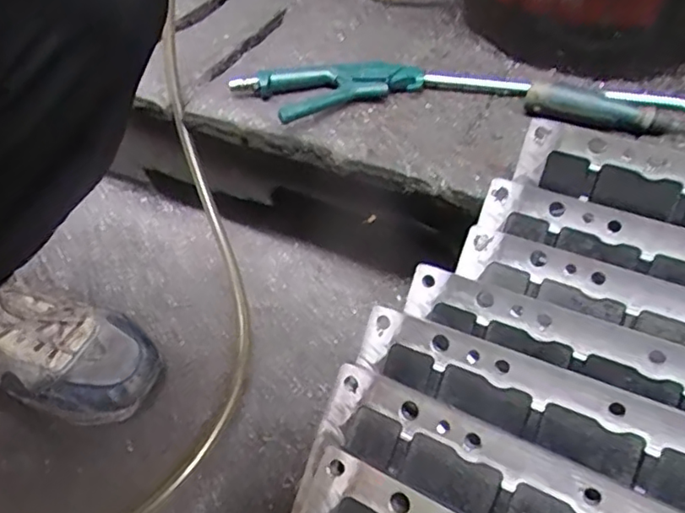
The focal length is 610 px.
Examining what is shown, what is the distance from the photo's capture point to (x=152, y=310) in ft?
1.95

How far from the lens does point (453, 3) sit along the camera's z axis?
684 millimetres

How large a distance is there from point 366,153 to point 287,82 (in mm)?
124

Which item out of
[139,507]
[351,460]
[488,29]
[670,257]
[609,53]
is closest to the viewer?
[351,460]

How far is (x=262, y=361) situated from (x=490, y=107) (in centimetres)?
30.8

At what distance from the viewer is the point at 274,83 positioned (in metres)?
0.57

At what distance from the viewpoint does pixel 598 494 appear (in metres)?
0.30

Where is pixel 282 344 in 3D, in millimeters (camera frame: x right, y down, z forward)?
(-58, 85, 587)

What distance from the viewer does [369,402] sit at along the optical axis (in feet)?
1.14

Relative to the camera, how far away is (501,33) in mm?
578

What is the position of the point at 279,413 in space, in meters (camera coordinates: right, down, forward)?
(-0.054, 0.135, 0.530)

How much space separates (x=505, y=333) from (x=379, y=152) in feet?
0.67

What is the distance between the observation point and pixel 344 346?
22.70 inches

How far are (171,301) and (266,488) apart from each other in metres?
0.21

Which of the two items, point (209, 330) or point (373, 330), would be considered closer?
point (373, 330)

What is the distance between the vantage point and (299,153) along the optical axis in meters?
0.54

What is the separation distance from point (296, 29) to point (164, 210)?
246 mm

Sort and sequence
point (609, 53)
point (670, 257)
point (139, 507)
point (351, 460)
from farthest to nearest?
point (609, 53) > point (139, 507) > point (670, 257) > point (351, 460)

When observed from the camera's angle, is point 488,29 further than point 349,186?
Yes

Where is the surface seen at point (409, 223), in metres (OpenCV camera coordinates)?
(0.057, -0.029, 0.528)

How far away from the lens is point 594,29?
0.54m

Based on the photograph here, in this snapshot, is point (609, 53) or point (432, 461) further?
point (609, 53)

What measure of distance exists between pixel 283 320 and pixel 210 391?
0.10 m
